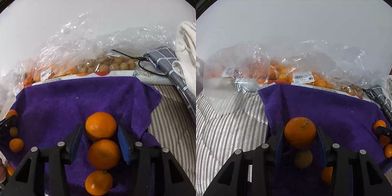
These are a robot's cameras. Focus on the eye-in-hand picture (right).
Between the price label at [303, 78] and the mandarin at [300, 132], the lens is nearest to the mandarin.
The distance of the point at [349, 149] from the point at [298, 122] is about 12.0 centimeters.
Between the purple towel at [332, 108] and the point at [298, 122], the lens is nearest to the point at [298, 122].
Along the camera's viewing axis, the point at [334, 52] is 26.0 centimeters out.
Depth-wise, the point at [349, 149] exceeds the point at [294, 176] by 4.1 centimeters.
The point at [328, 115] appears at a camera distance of 18.9 centimeters.
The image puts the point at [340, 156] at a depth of 5.6 centimeters.
